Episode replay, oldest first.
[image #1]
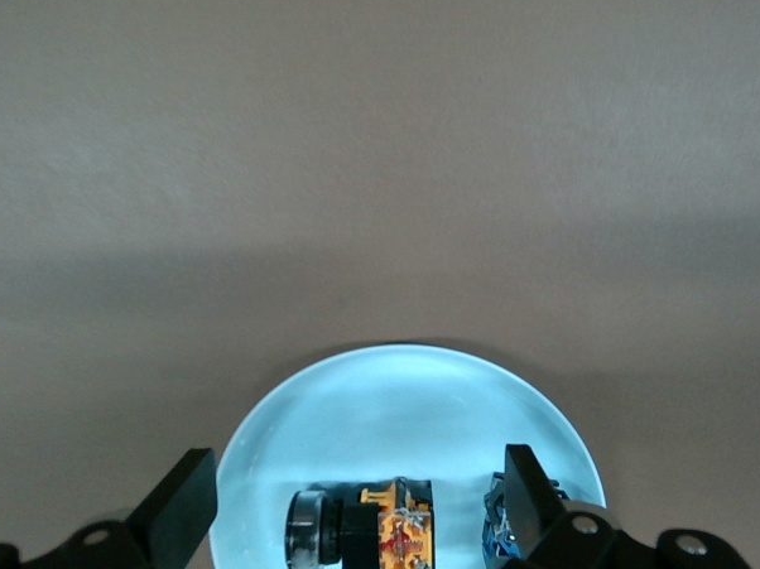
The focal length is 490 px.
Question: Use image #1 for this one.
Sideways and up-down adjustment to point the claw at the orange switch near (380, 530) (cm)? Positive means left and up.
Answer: [-0.4, -5.7]

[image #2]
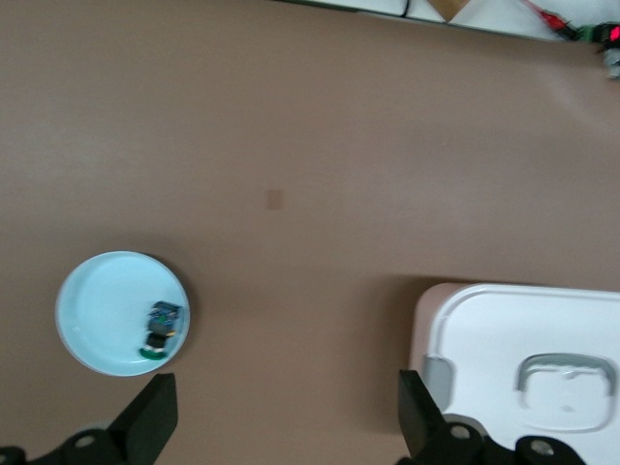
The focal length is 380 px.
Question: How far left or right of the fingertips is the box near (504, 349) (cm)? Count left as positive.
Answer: -22.7

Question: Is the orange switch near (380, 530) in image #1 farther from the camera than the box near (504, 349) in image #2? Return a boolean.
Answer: false

